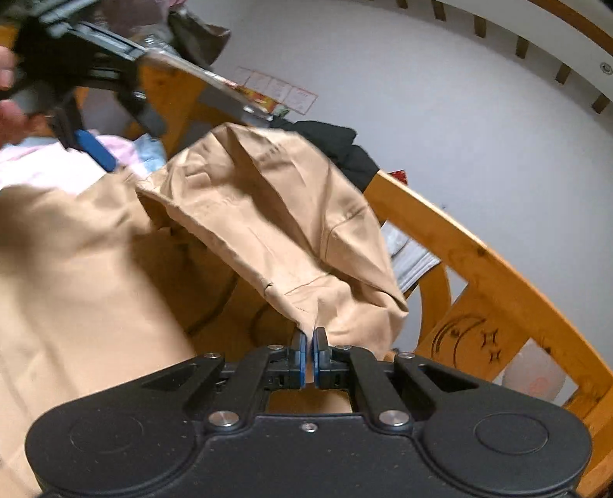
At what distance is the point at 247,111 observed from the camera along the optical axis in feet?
2.632

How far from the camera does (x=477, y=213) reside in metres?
1.520

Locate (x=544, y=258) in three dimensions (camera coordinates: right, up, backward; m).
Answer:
(1.443, -0.033, -1.315)

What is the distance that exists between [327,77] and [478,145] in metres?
1.214

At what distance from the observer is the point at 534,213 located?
1342 millimetres

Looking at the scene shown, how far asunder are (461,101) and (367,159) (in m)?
1.378

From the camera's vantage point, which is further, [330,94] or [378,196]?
[330,94]

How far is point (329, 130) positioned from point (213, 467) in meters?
0.760

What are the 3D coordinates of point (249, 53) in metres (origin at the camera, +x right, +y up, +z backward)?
(-0.554, 1.911, -2.315)

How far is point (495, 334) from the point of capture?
29.2cm

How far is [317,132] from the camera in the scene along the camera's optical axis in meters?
0.702

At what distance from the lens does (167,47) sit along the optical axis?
422 mm

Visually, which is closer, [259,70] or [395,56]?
[395,56]

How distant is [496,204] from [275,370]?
181.8 centimetres

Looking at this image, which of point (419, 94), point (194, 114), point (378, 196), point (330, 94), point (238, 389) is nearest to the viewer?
point (238, 389)

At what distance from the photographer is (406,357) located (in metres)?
0.087

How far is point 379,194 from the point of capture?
358mm

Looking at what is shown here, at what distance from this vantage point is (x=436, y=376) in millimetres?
75

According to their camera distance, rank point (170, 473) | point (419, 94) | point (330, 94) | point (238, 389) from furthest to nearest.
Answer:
point (330, 94), point (419, 94), point (238, 389), point (170, 473)

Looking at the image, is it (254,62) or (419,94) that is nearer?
(419,94)

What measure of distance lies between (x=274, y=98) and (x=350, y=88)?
665 millimetres

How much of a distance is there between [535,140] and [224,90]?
1812mm

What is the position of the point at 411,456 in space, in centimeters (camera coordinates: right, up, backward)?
(2.0, -3.8, -4.1)
